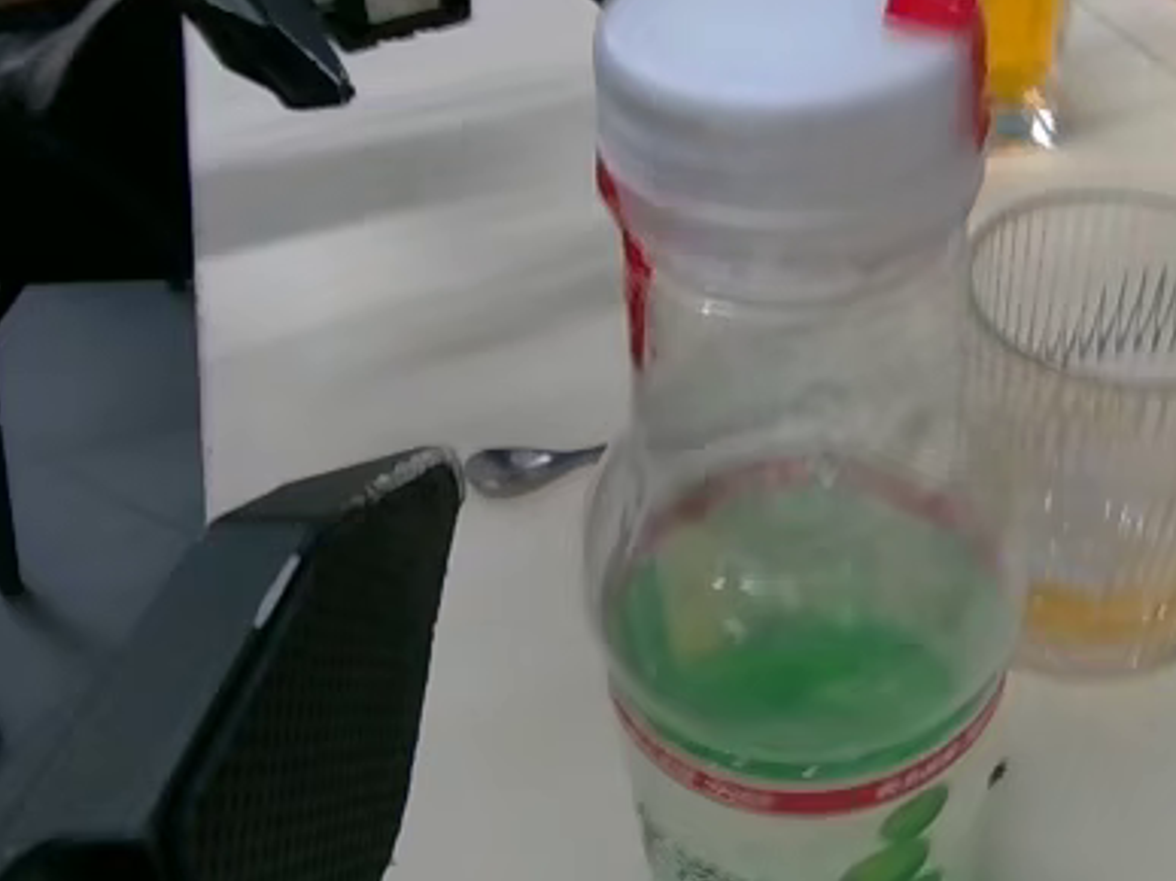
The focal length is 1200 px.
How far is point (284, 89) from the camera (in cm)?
26.3
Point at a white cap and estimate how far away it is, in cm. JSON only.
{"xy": [785, 126], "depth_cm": 10.8}
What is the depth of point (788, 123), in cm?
10.8
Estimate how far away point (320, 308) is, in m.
0.388
